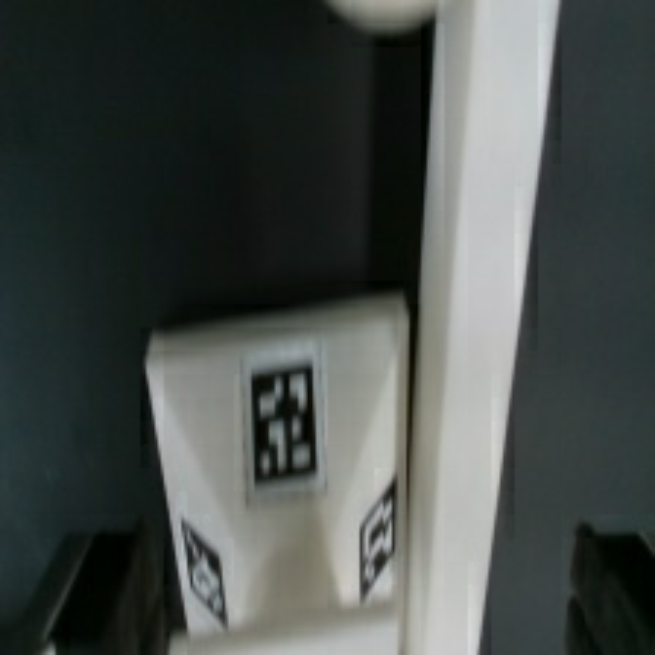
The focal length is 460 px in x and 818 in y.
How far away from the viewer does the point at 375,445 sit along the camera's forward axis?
155 millimetres

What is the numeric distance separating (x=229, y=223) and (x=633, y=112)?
132 millimetres

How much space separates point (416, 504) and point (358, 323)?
4.1 cm

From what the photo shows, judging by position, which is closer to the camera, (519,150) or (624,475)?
(519,150)

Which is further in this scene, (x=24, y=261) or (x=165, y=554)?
(x=165, y=554)

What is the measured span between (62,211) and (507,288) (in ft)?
0.43

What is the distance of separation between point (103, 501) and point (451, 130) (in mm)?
141

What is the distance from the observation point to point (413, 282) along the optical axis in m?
0.16

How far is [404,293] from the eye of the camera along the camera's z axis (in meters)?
0.16

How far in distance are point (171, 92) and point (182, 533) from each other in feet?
0.27

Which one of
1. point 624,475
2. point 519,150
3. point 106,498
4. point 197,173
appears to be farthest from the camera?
point 624,475

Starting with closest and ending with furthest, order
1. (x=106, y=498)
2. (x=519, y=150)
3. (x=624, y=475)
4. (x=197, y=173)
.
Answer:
(x=519, y=150)
(x=197, y=173)
(x=106, y=498)
(x=624, y=475)

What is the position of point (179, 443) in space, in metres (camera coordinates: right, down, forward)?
(-0.049, 0.022, 0.149)

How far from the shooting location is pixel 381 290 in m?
0.16

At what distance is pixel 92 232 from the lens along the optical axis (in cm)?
14.4

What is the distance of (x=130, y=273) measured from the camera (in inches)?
5.83

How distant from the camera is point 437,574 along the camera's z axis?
153mm

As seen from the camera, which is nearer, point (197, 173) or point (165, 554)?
point (197, 173)

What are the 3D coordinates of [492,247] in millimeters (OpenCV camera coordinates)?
(43, -11, 124)

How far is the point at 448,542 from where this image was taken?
14.9 centimetres

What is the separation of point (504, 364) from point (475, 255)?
2.2 centimetres

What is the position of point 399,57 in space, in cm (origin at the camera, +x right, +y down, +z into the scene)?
(2.0, -4.5, 13.8)

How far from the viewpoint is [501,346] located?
0.13m
